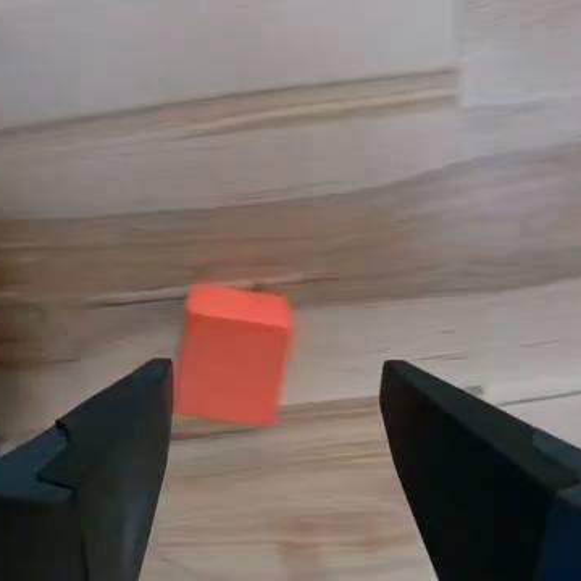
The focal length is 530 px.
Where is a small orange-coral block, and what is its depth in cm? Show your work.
Position in the image: (234, 354)
Endpoints: (180, 346), (286, 362)
Apparent size = sqrt((286 - 180)**2 + (362 - 346)**2) = 107 px
Real size ~ 2.9 cm
Distance = focal length * real size / apparent size = 530 * 2.9 / 107 = 14.4 cm
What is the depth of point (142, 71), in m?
0.152
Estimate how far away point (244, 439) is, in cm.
18.4
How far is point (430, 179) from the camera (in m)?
0.159
